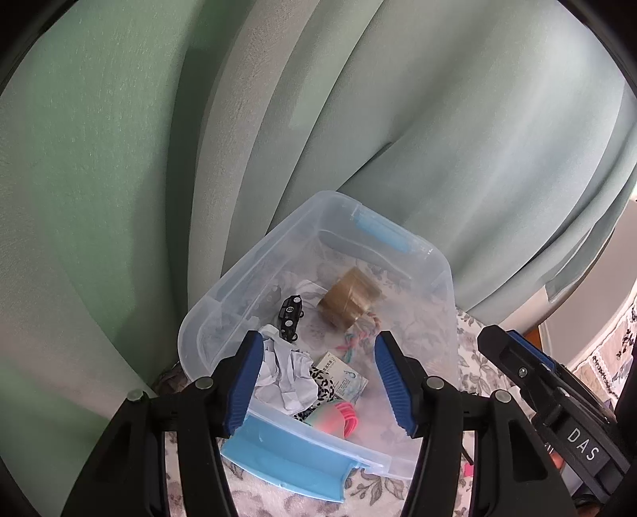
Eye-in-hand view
### What distance is there between the surface at 307,445 and the surface at 385,183? Give it in centimetres.
36.3

### Where along the depth axis is the surface at 307,445, counting from the camera? Give it in centimetres.
13.2

### distance from camera to the surface at 372,399? Give it in centimetres.
30.7

